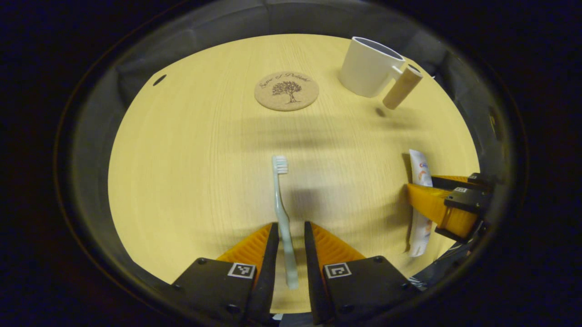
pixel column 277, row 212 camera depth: 0.160 m
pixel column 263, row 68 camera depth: 0.222 m
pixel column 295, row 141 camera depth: 0.184 m
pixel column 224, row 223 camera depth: 0.159 m
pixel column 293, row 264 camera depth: 0.138 m
